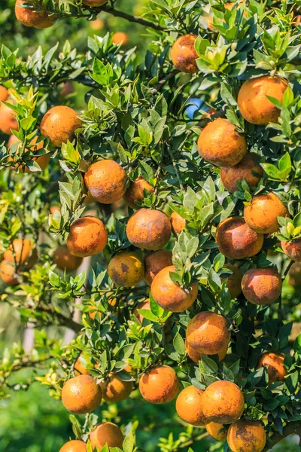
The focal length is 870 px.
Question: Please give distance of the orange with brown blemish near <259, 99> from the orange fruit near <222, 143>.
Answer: 8.2 centimeters

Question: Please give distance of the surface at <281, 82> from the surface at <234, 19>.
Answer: 10.8 centimeters

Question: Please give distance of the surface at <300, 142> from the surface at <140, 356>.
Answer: 42.6 centimeters

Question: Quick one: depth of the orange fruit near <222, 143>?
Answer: 119.4 centimeters

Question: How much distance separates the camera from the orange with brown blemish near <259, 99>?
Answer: 115.3 centimeters

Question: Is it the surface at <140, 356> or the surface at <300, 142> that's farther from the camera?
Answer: the surface at <140, 356>

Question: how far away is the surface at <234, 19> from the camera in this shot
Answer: 118.5 centimeters

